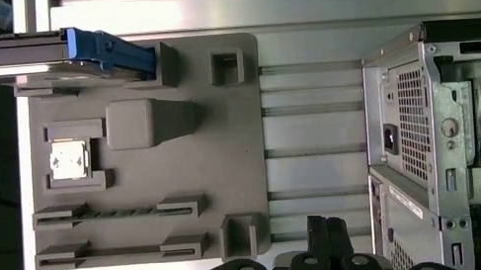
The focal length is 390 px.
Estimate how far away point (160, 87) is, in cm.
34.2
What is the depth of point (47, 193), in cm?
34.5
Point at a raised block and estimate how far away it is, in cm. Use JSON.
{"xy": [148, 123], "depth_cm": 22.5}
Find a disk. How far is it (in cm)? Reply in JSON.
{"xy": [86, 46], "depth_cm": 21.3}
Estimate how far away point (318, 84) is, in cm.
37.1
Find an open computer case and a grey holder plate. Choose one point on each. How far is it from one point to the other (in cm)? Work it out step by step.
Open computer case: pixel (399, 100), depth ≈ 30.5 cm
Grey holder plate: pixel (234, 141), depth ≈ 36.3 cm
Gap across the image ≈ 14.3 cm
Depth gap = 36.3 - 30.5 = 5.8 cm
Distance = √(gap across the image² + depth gap²) = √(14.3² + 5.8²) = 15.4 cm
